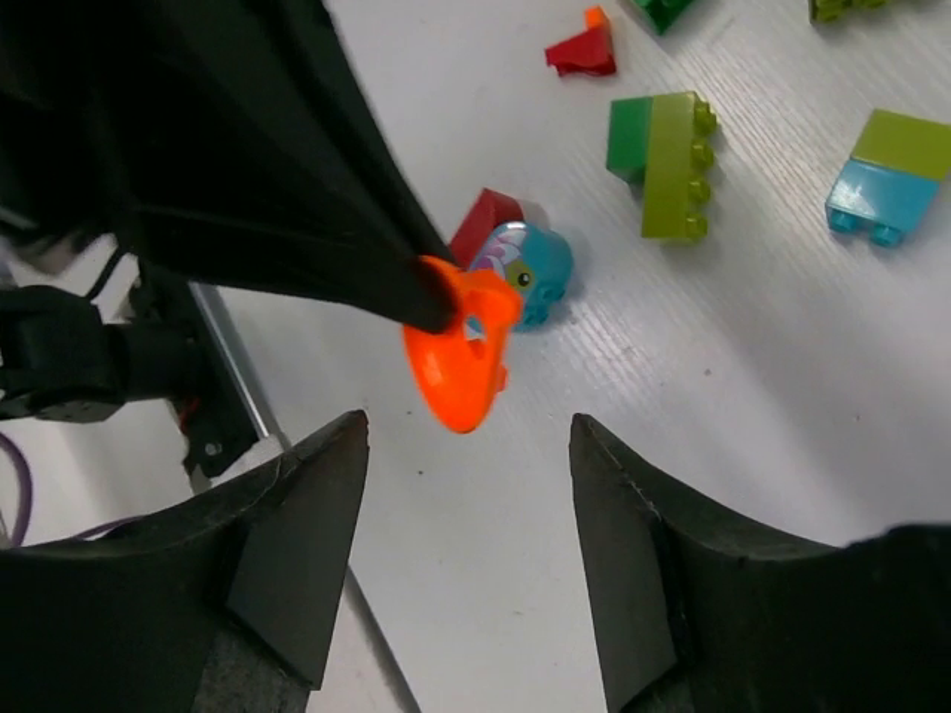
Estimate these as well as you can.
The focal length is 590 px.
1. Would the green brick at (x=629, y=129) sit on the left once the photo is rotated through 180 degrees?
yes
2. Looking at a transparency of this image from the side where it reads correctly, is the green brick at (x=629, y=129) to the right or left?
right
